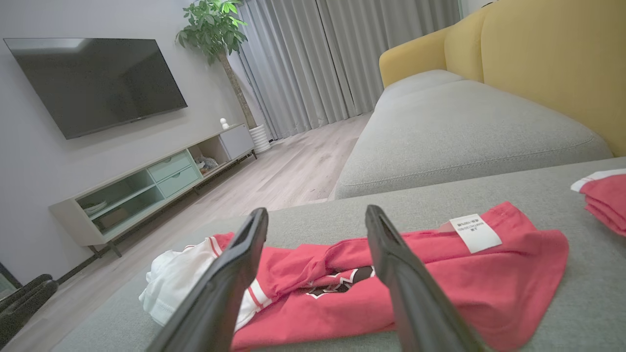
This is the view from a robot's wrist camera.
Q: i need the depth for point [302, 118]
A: 3.85 meters
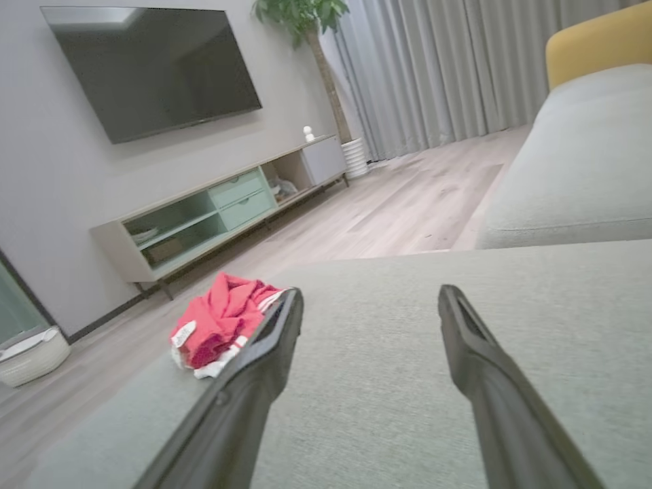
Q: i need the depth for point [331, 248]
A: 1.80 meters
